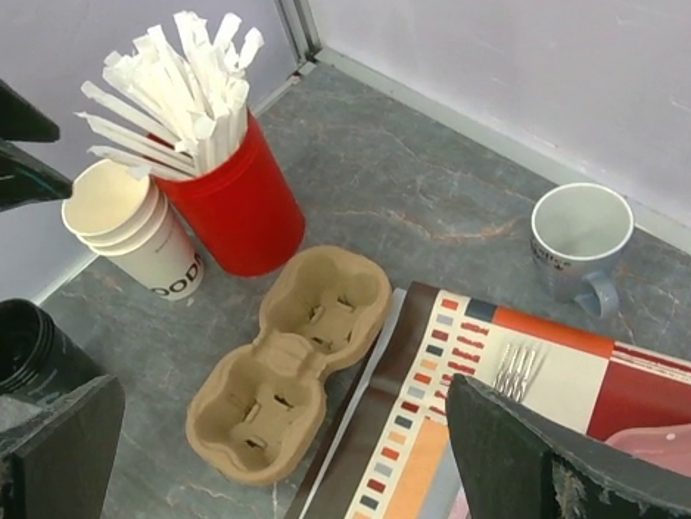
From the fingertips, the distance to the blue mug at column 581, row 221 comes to 385 millimeters.
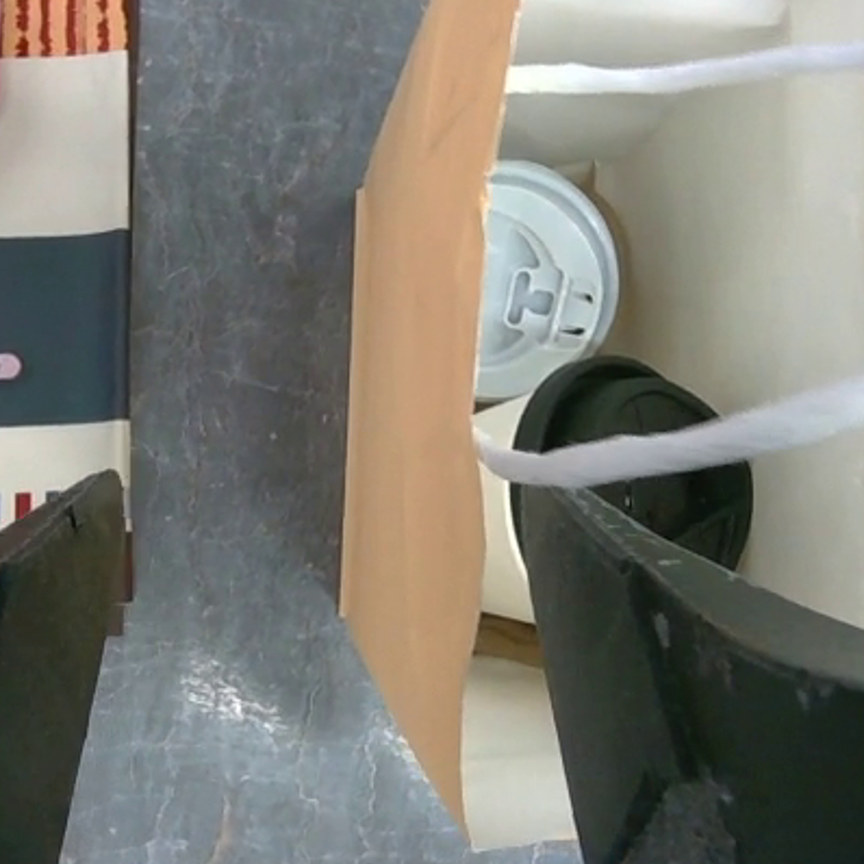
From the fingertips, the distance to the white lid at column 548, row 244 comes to 178 millimeters.
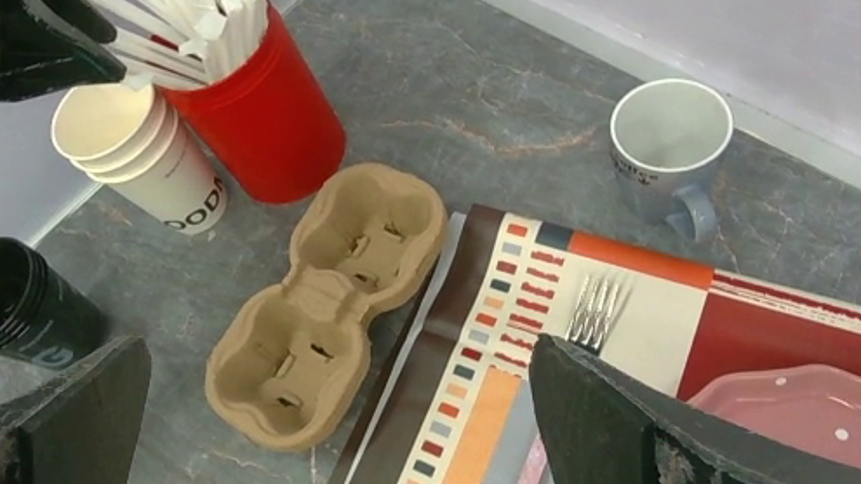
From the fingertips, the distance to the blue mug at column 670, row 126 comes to 372 millimeters.
